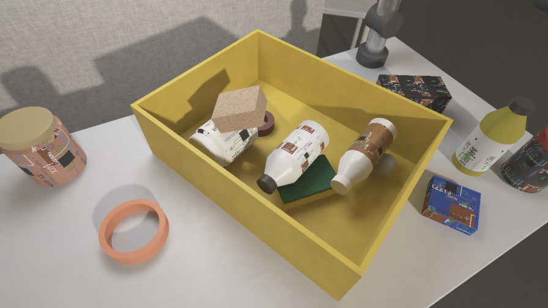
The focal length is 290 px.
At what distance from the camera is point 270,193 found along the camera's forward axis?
17.29 inches

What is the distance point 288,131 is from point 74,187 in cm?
39.1

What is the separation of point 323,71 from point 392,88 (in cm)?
13.8

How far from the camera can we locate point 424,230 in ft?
1.54

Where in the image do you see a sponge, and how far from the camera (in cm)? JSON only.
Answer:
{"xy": [308, 185], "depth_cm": 47.7}

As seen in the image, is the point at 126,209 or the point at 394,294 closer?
the point at 394,294

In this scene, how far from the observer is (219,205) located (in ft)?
1.56

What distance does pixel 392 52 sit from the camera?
78.1 centimetres

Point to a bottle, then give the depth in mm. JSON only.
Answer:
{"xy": [364, 154], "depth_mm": 455}

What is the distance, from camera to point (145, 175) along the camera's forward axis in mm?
516

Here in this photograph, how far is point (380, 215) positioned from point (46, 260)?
50.6cm

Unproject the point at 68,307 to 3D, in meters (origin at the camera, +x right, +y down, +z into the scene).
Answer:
(-0.270, 0.201, 0.386)

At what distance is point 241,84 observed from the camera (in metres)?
0.65

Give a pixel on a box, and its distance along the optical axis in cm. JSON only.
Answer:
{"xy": [240, 109], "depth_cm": 43.9}

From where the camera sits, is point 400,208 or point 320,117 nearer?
point 400,208

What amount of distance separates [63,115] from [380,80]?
0.92 m

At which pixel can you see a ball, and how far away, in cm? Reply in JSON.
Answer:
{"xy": [385, 167], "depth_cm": 49.1}

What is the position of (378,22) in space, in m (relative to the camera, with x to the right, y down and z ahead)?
(0.231, -0.289, 0.649)

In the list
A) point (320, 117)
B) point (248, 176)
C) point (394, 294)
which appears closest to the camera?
point (394, 294)

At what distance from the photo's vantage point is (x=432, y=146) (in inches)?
16.59

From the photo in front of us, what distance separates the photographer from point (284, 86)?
0.65m
